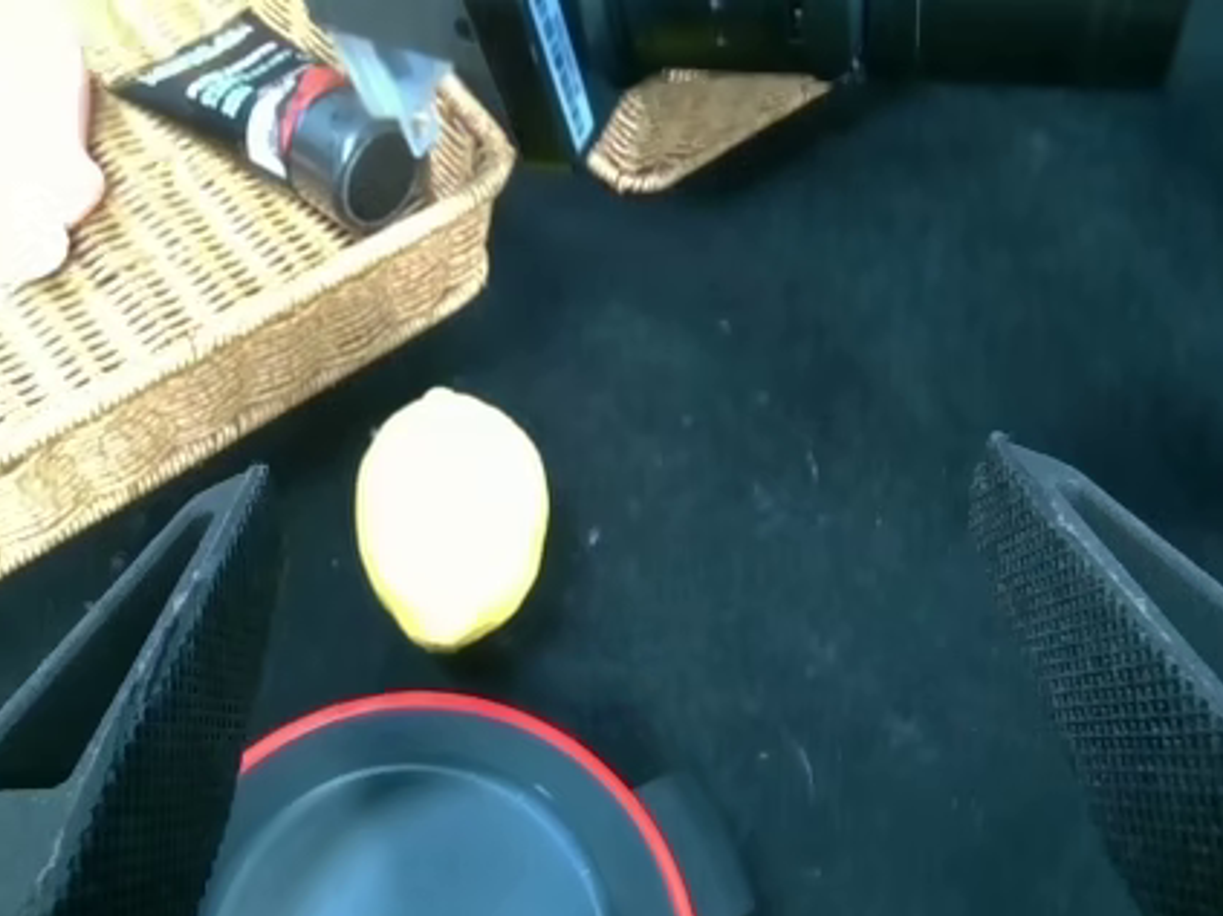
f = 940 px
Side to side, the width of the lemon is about 62 millimetres.
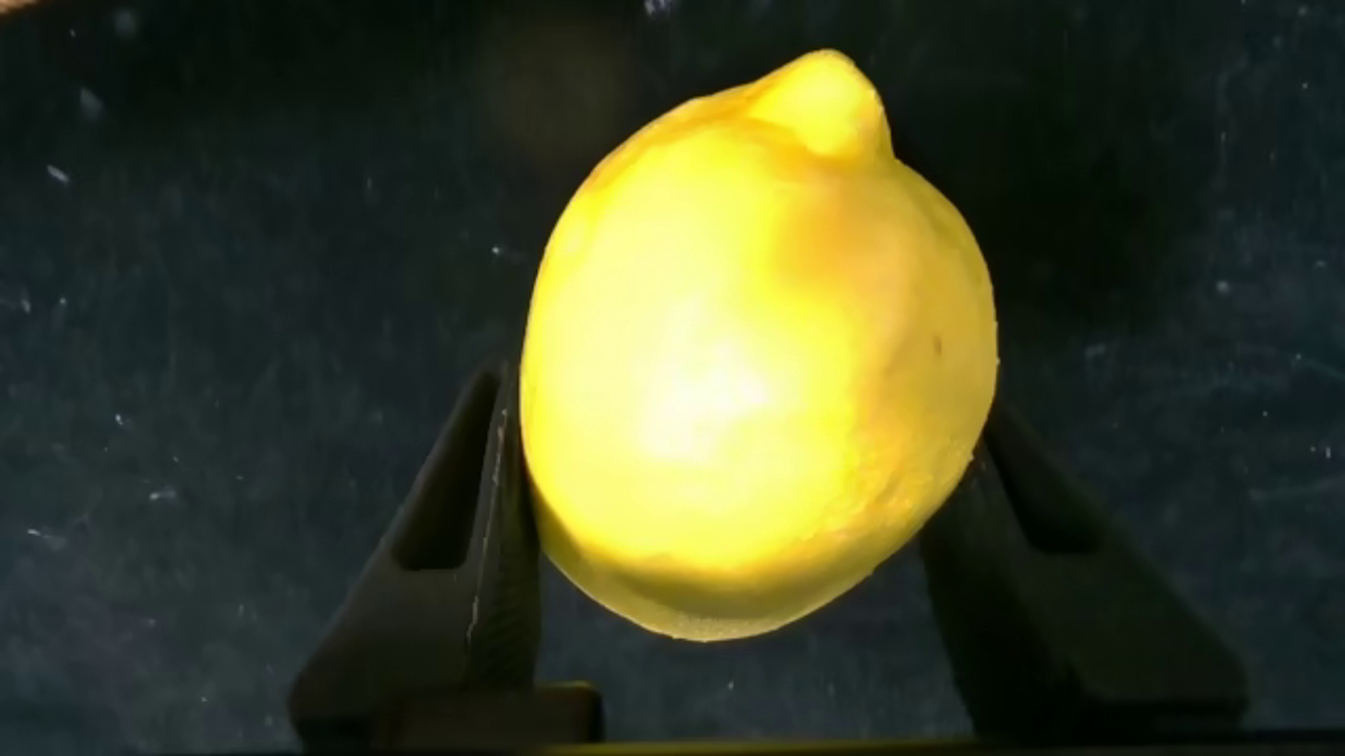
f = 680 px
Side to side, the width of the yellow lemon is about 64 millimetres.
